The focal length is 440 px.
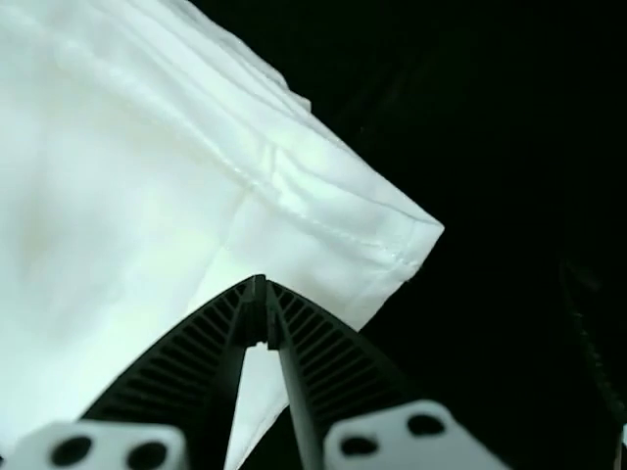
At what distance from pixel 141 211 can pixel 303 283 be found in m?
0.066

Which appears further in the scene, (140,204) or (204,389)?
(140,204)

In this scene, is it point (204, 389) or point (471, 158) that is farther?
point (471, 158)

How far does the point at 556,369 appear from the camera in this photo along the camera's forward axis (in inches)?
6.61

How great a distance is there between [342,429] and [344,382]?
0.014 metres

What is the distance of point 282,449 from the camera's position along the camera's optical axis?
0.186m

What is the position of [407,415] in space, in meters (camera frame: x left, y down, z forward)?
(-0.019, 0.033, 0.079)

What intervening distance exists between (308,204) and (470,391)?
0.321ft

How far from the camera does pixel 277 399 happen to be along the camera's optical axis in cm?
17.7

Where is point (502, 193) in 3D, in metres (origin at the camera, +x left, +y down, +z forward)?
(-0.066, -0.011, 0.148)

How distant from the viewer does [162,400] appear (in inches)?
3.36

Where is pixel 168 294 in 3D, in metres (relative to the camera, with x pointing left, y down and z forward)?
(0.051, 0.026, 0.172)

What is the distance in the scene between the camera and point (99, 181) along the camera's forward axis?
0.163 metres

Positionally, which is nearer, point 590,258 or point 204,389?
point 204,389

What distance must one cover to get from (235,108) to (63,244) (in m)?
0.085

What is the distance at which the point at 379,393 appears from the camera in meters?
0.088

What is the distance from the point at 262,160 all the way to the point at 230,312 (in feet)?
0.188

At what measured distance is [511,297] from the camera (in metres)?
0.160

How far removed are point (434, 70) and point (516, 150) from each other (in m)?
0.037

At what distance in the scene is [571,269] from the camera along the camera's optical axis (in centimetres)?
15.5

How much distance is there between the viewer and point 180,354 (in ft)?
0.318
